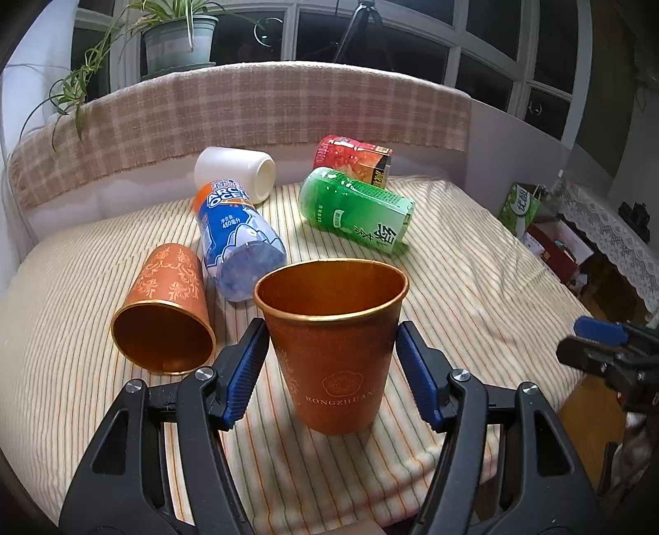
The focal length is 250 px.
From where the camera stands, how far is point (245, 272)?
0.589 feet

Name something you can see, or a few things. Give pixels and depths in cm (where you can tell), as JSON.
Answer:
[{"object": "orange metal cup", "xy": [336, 350], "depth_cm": 9.0}, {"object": "white cup", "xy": [235, 173]}, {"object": "green bottle", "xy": [356, 210], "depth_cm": 25.0}, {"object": "checked backrest", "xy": [247, 107], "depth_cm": 30.0}, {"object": "blue bottle", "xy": [237, 239], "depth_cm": 17.1}, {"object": "red carton", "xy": [352, 159], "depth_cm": 30.6}]

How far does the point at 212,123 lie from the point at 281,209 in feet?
0.554

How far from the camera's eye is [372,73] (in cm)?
31.6

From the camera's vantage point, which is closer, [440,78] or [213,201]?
[213,201]

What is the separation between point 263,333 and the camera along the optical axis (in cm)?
11.0

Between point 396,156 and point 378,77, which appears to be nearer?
point 378,77

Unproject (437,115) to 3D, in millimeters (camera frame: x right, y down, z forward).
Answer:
(201, -273, 390)

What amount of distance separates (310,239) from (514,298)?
0.241 metres

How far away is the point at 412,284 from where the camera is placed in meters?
0.239

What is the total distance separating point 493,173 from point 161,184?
2.440ft

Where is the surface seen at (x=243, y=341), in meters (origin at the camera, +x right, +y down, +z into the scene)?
(-0.036, 0.033, 0.096)

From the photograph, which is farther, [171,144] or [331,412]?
[171,144]

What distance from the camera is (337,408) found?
0.107m

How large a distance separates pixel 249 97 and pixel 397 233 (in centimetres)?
27.6

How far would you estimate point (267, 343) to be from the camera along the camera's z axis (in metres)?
0.114

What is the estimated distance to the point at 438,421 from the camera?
0.061 m

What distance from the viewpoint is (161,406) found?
6.1 cm
